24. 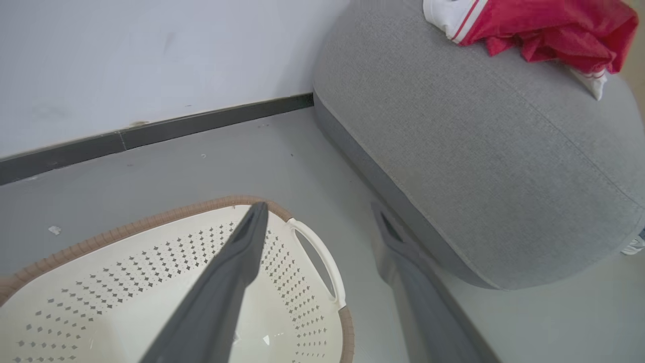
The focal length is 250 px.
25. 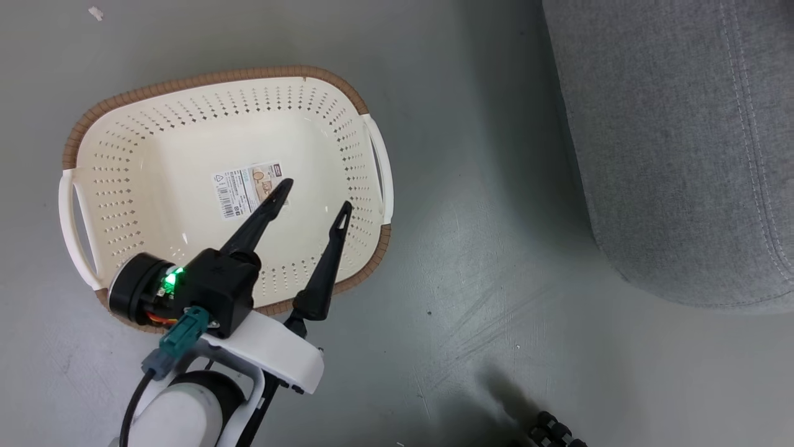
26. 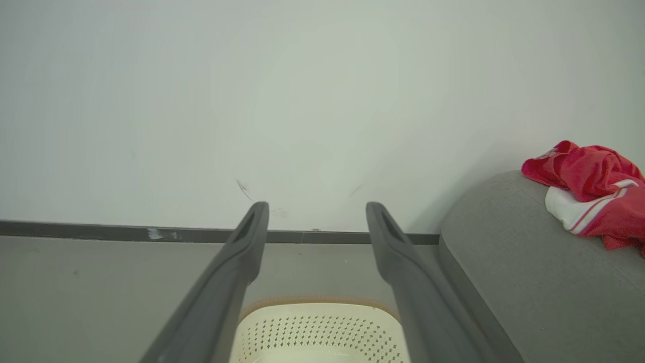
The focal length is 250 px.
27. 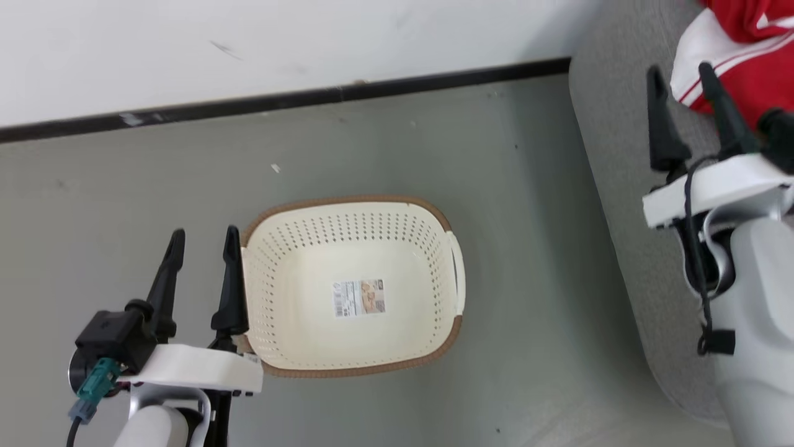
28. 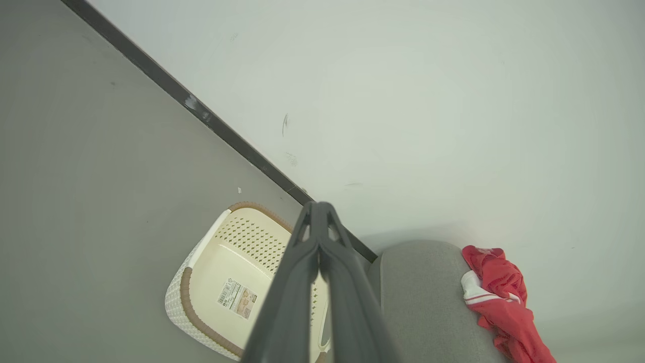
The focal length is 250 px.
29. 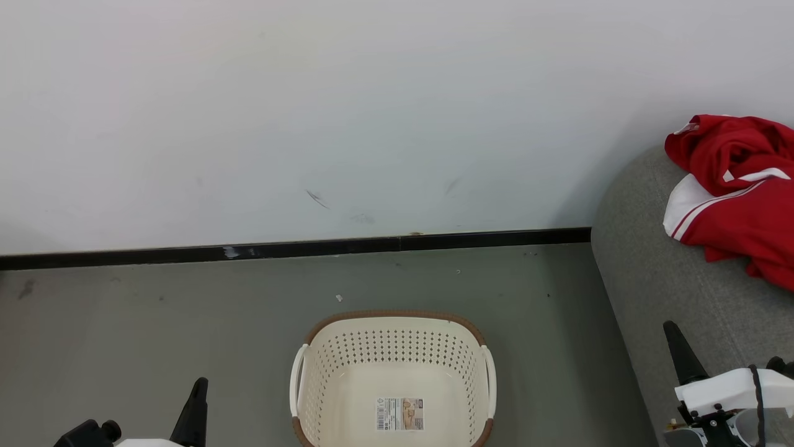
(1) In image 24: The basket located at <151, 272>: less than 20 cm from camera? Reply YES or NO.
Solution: NO.
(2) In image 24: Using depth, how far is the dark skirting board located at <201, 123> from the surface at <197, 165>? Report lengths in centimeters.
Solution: About 9.1 cm.
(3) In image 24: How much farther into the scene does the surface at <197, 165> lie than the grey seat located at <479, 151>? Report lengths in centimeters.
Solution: The surface at <197, 165> is 14.0 cm farther back.
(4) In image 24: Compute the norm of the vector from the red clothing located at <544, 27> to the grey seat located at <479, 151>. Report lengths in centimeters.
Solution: Around 15.4 cm, point to point.
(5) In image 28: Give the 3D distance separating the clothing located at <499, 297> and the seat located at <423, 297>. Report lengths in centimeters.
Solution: Approximately 16.1 cm.
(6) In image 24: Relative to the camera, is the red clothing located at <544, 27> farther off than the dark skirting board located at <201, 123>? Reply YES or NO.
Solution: NO.
